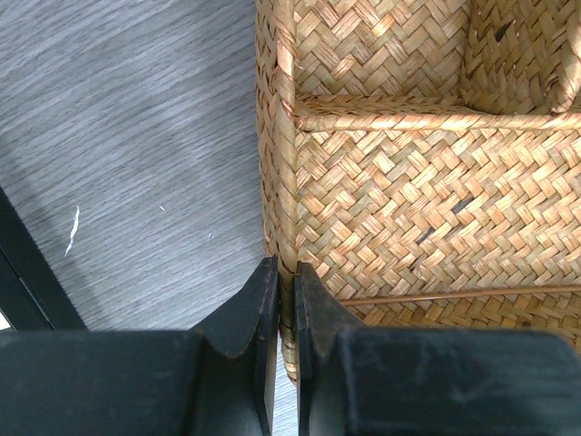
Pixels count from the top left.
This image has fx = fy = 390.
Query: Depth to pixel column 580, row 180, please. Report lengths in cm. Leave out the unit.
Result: 18.8
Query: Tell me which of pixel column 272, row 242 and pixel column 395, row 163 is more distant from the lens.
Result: pixel column 395, row 163
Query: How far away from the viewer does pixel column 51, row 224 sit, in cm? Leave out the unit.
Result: 17.3
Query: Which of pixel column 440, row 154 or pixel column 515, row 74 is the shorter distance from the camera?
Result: pixel column 515, row 74
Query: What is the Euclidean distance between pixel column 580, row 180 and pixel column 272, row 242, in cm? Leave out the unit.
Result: 15.7
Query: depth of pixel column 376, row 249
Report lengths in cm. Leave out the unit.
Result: 19.1
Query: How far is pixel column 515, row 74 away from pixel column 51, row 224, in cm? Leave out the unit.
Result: 19.2
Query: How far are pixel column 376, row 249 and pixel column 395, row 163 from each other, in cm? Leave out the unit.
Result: 4.3
